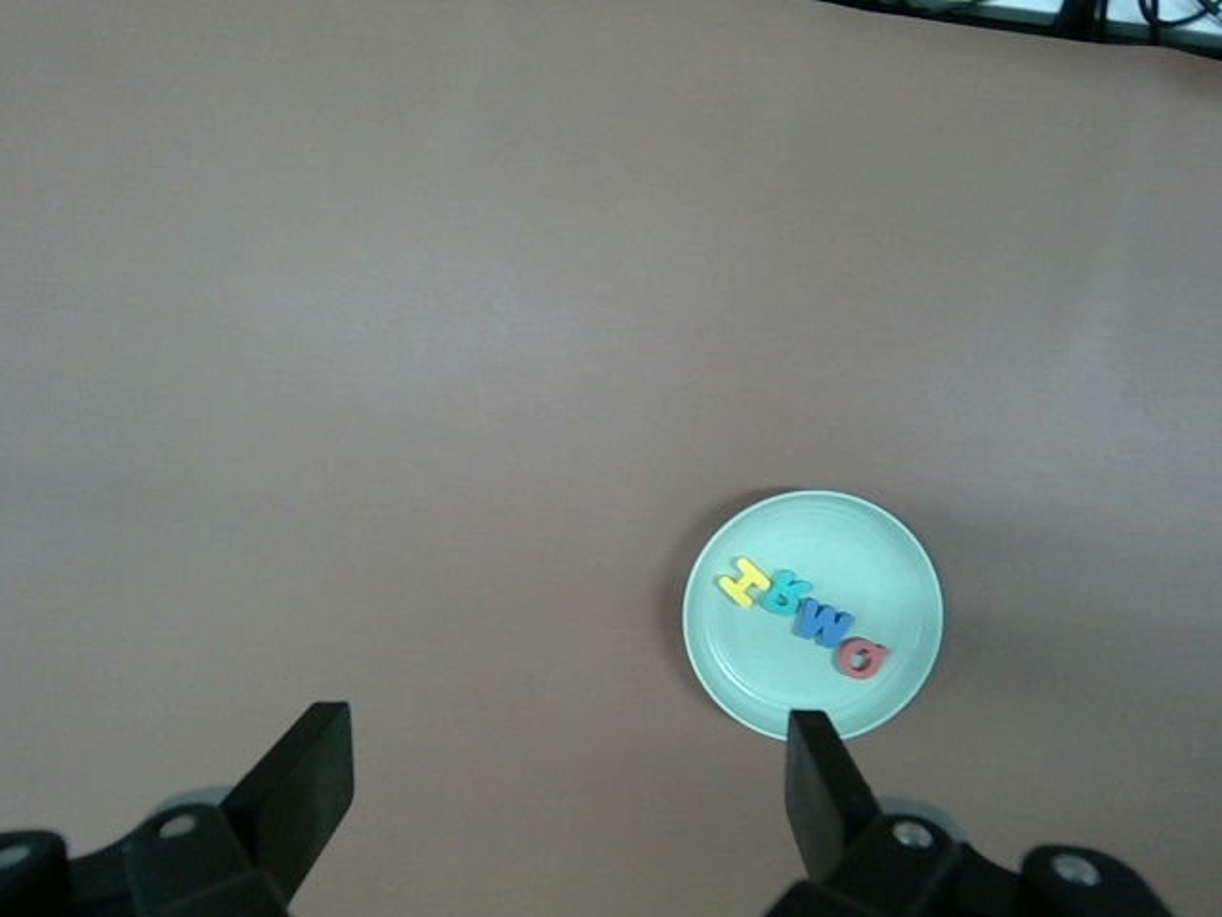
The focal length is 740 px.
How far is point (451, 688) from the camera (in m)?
0.619
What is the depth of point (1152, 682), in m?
0.586
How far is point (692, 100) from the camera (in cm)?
57.6
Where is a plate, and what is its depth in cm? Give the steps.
Pixel: (837, 625)
Edges: (684, 615), (942, 615)
Apparent span = 942 − 684 = 258 px
Real span ≈ 19.7 cm
Depth = focal length × real span / apparent span = 740 × 19.7 / 258 = 56.5 cm
